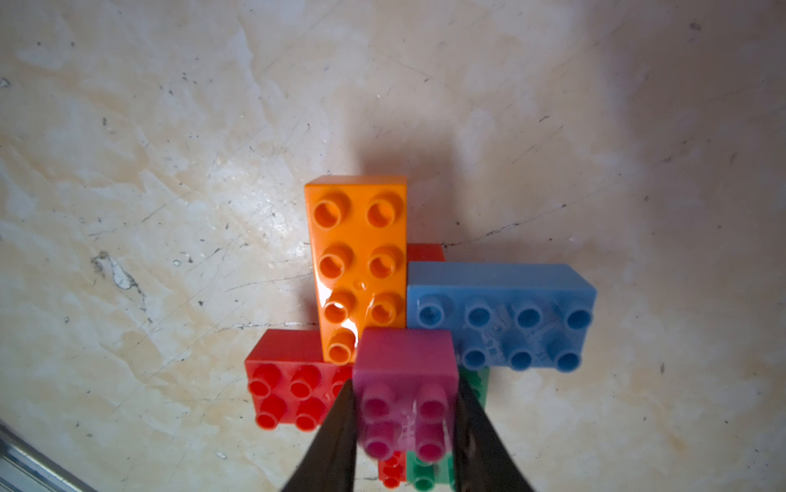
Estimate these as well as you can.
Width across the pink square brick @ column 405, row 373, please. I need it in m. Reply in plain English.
0.028 m, roughly.
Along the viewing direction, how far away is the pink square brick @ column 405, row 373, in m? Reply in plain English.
I'd estimate 0.077 m.
